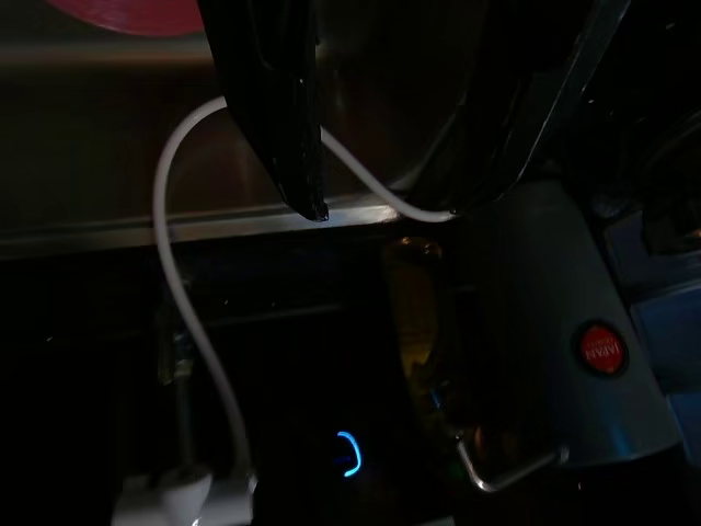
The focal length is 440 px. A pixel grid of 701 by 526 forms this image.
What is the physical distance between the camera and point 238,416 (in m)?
0.35

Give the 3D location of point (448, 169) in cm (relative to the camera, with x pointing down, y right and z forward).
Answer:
(-8.9, 9.0, 38.0)

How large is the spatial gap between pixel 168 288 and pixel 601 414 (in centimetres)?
39.5

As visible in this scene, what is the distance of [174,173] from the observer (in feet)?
1.39

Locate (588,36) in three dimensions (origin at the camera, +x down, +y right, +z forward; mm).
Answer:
(-34, 35, 62)

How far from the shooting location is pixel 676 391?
46.2 cm

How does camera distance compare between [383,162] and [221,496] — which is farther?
[383,162]

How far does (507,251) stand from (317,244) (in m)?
0.20

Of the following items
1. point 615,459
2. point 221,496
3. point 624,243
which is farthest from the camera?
point 624,243

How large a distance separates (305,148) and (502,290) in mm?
344

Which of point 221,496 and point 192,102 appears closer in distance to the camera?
point 221,496

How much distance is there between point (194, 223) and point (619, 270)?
48.5 cm

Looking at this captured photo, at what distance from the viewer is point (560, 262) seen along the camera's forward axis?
37.0 centimetres

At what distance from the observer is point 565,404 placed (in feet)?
1.13

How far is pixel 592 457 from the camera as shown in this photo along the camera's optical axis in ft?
1.09

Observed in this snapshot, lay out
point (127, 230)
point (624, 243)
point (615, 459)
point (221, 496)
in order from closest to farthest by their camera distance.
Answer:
point (221, 496) → point (615, 459) → point (127, 230) → point (624, 243)

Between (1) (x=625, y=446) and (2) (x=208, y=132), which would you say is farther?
(2) (x=208, y=132)

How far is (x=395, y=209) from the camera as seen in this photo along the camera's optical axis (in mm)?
454

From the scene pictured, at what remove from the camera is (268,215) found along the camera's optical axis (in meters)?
0.43

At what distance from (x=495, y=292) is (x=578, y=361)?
0.293 ft

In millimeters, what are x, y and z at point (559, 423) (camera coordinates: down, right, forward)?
(124, 172, 346)

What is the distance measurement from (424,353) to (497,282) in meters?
0.13

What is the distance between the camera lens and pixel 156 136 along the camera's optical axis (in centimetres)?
42.3
